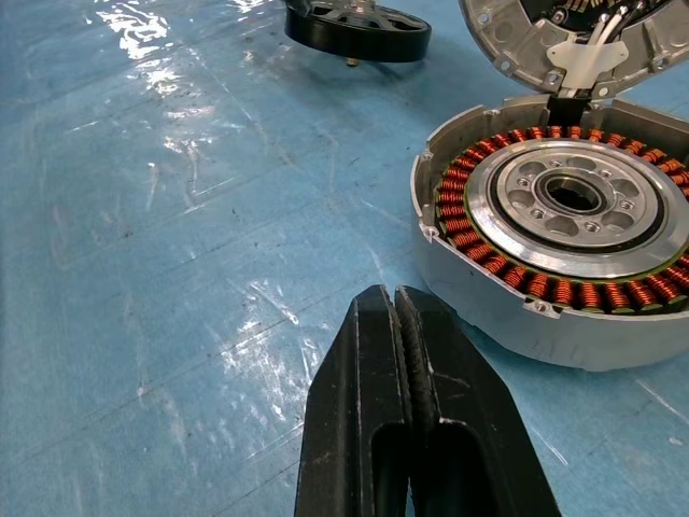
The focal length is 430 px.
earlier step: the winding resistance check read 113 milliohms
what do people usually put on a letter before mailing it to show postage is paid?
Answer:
a stamp
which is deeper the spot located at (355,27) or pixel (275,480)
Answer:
spot located at (355,27)
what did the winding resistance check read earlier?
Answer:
it read 113 milliohms.
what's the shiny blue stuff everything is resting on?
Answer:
a scuffed blue work surface
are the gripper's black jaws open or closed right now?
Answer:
they're closed, or very nearly so.
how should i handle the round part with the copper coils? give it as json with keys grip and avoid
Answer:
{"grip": "hold it by the outer metal casing", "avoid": "touching or scraping the copper windings"}
